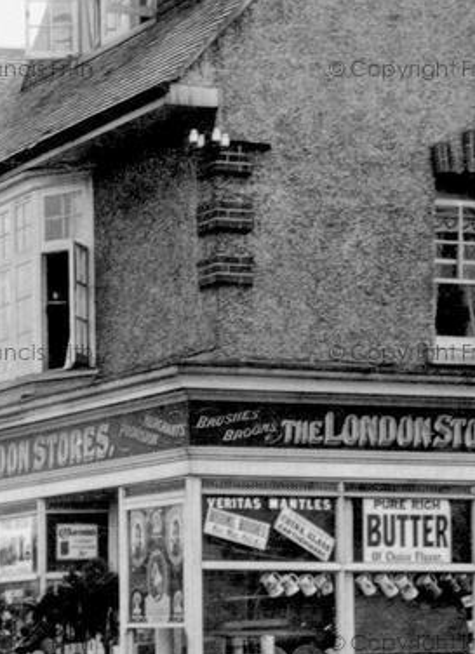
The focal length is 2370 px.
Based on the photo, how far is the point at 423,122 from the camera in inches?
851

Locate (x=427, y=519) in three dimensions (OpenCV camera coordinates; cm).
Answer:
(170, 172, 2119)

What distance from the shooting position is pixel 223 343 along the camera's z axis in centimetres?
2047

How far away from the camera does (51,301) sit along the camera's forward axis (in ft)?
77.5

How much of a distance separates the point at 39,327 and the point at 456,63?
4980mm

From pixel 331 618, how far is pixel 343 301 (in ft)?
9.20

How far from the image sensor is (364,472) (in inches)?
822

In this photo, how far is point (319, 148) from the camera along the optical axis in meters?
21.2

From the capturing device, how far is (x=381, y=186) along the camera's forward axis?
70.2 ft

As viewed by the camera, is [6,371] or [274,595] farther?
[6,371]

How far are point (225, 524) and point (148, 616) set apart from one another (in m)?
1.41

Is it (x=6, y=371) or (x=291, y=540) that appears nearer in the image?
(x=291, y=540)

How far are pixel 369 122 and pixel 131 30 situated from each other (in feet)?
12.5

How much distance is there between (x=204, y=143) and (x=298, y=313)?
1714 mm

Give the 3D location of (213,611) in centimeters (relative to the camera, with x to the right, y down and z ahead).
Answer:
(-21, 245, 2035)

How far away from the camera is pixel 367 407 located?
2085cm

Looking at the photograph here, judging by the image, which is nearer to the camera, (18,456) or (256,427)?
(256,427)

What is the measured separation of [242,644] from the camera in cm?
2046

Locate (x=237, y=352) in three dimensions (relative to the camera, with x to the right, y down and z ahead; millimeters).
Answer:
(0, 219, 20500)

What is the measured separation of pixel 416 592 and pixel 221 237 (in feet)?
11.9

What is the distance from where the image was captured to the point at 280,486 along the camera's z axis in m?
20.6
